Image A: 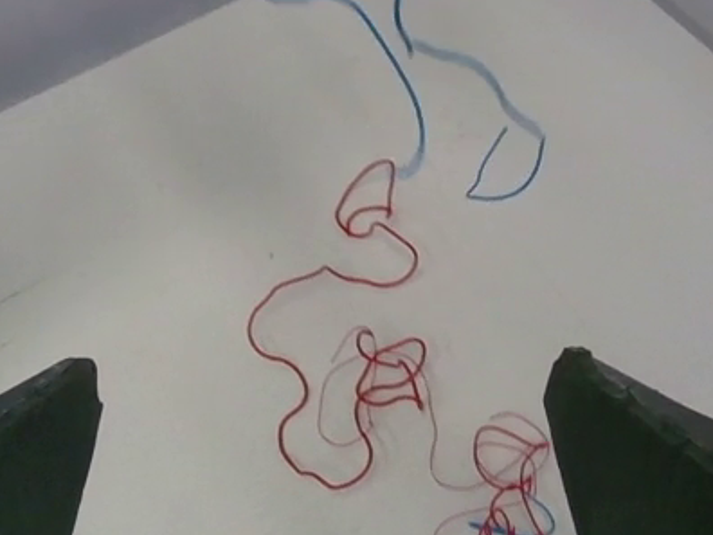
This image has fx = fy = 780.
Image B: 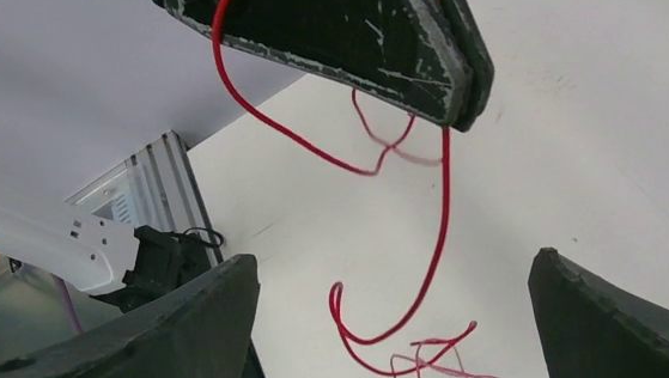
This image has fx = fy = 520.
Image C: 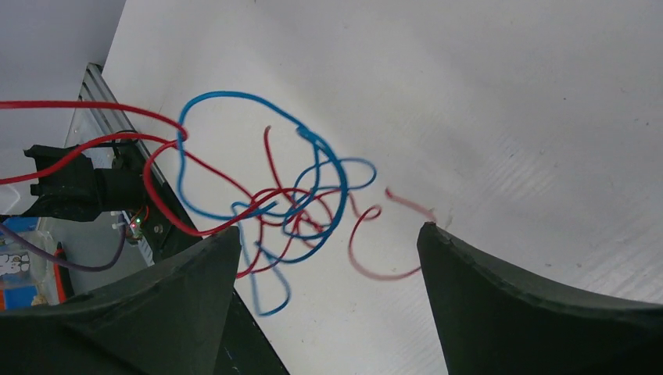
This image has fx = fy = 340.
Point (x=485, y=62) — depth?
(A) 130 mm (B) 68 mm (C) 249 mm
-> (C)
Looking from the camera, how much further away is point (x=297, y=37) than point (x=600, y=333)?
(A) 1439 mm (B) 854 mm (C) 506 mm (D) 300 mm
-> (D)
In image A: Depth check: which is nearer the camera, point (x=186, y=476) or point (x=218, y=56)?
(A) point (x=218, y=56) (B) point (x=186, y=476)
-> (B)
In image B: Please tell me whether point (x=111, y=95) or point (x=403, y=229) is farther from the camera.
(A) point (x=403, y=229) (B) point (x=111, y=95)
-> (B)
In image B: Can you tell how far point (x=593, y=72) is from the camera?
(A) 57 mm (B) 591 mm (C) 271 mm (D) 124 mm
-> (B)
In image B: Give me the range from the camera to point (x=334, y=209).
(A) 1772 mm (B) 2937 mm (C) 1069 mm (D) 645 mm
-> (D)
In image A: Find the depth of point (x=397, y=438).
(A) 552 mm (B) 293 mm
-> (A)
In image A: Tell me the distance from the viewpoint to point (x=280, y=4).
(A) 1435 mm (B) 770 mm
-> (B)
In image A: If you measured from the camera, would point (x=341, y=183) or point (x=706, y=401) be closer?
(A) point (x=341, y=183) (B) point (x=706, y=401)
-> (B)
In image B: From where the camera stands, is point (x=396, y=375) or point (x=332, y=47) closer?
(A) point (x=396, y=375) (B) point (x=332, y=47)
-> (B)
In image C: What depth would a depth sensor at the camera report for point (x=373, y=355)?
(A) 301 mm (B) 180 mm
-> (A)
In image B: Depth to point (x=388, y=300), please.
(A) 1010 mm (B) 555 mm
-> (B)
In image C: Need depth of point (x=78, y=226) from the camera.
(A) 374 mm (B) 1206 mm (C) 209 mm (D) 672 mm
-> (D)
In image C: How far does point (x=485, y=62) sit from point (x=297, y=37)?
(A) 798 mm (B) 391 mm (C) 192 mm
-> (C)
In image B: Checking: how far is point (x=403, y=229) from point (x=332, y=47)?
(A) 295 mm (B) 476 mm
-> (B)
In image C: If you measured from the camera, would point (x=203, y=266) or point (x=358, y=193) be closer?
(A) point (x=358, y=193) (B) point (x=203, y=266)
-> (B)
